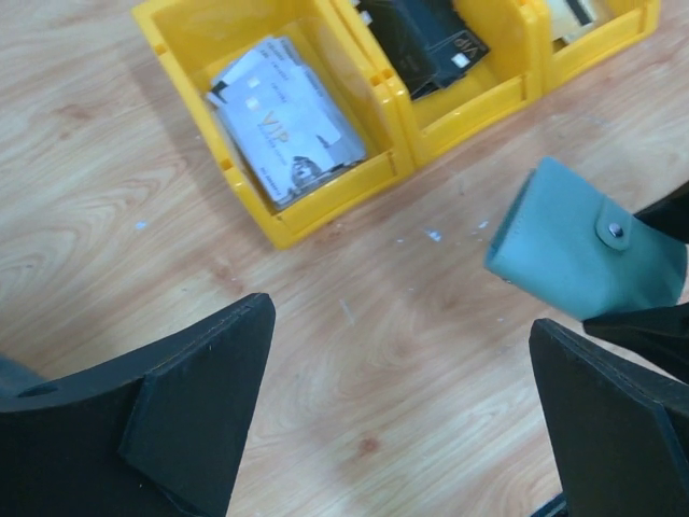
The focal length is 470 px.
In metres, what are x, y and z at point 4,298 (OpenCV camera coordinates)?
(-0.253, 0.030, 0.375)

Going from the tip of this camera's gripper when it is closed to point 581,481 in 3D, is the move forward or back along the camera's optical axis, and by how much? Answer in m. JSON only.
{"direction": "back", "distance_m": 0.050}

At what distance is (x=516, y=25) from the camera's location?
32.4 cm

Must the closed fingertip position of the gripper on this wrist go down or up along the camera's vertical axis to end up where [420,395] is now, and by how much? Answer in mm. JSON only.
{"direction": "down", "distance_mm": 87}

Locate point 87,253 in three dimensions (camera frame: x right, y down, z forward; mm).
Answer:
(-195, -4, 378)

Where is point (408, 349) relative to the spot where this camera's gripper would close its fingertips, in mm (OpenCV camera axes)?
(35, 51, 214)

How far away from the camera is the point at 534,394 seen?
35.5 cm

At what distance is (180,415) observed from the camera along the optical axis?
3.83 inches

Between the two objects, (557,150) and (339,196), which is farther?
(557,150)

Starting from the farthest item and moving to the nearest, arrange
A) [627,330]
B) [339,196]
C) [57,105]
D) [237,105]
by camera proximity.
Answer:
[57,105], [237,105], [339,196], [627,330]

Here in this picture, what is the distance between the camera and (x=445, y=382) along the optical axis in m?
0.36

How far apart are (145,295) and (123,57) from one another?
0.20m

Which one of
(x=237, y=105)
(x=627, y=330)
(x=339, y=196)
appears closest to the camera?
(x=627, y=330)

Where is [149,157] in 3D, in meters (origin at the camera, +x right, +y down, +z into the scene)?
(-0.153, -0.080, 0.387)

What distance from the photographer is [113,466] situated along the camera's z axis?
3.00 inches

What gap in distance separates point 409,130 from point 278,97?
0.11 metres

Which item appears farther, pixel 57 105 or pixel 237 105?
pixel 57 105

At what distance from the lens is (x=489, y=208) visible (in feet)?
1.23

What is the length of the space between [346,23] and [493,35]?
0.401 feet

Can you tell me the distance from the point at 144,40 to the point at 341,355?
30.4 cm

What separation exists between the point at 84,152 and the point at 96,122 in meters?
0.03

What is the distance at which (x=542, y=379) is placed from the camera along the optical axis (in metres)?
0.13

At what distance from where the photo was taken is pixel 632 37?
0.36 m

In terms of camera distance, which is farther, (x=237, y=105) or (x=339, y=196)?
(x=237, y=105)

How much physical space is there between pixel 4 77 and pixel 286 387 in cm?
33.2

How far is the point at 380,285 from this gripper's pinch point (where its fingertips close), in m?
0.22

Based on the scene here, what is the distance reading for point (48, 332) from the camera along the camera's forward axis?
1.218 feet
